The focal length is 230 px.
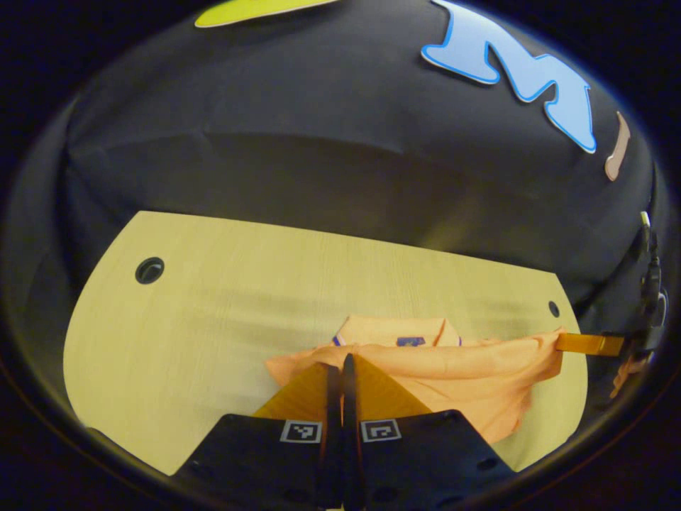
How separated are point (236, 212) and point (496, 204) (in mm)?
515

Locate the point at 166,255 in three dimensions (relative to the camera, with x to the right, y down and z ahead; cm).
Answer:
(-33.1, -0.1, 33.9)

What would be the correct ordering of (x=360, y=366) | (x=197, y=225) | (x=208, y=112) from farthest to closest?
(x=197, y=225)
(x=208, y=112)
(x=360, y=366)

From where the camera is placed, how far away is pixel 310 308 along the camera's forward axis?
333mm

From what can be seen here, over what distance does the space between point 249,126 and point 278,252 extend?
25.1 cm

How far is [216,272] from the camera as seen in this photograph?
0.341m

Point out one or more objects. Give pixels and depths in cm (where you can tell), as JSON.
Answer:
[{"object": "light wooden table", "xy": [206, 319], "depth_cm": 27.9}, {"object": "orange shirt", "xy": [475, 376]}]

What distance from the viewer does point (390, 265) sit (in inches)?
16.92

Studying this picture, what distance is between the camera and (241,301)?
12.42 inches

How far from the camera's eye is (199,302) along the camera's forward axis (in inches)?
11.61

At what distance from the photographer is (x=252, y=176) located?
34.1 cm

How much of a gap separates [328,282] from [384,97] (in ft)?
1.089

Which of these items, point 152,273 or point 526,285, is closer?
point 152,273

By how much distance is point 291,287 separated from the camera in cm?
35.3

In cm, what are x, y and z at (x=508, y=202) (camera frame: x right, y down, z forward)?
(33.5, -12.1, 34.9)

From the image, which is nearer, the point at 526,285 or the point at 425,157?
the point at 425,157

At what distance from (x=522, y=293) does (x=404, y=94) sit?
1.913ft

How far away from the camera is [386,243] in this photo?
471 mm
